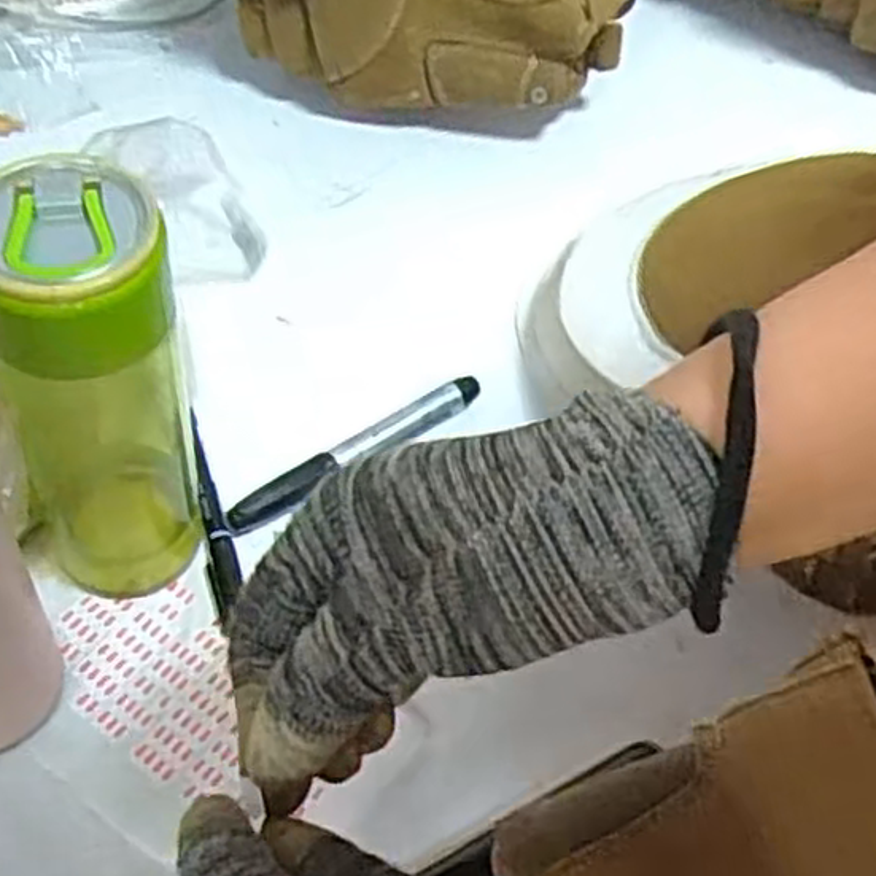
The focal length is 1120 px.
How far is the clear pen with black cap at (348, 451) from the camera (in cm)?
51.1
